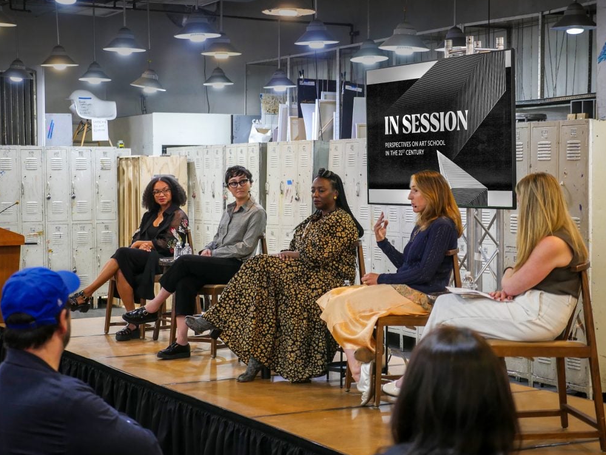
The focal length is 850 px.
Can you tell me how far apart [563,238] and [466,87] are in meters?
1.37

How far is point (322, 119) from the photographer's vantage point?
7689mm

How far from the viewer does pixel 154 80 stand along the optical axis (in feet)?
39.4

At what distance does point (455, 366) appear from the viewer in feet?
4.26

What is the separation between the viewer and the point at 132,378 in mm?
4679

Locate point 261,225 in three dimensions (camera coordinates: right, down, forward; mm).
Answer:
(-267, -14, 5426)

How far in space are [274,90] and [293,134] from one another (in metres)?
6.63

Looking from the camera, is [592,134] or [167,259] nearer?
[592,134]

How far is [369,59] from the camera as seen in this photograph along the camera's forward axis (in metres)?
10.3

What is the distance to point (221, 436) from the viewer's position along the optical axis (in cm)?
388

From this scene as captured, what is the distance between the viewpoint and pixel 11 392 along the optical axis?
1856 millimetres

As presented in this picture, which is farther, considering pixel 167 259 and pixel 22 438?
pixel 167 259

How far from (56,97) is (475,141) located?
10.9 metres

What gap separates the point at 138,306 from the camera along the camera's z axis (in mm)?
7309

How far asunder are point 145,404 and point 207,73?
37.6 feet

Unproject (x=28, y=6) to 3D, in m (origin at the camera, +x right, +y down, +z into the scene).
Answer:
(-4.24, -3.41, 13.18)

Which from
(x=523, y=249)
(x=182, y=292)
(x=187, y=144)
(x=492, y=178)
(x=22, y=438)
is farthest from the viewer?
(x=187, y=144)

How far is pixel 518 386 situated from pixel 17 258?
13.2 ft

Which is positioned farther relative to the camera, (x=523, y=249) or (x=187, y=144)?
(x=187, y=144)

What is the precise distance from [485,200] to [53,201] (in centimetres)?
612

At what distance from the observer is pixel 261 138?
1121 centimetres

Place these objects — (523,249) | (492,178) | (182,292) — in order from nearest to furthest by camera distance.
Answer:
(523,249)
(492,178)
(182,292)

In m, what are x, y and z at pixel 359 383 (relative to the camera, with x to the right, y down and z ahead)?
(0.27, 0.75, 4.10)
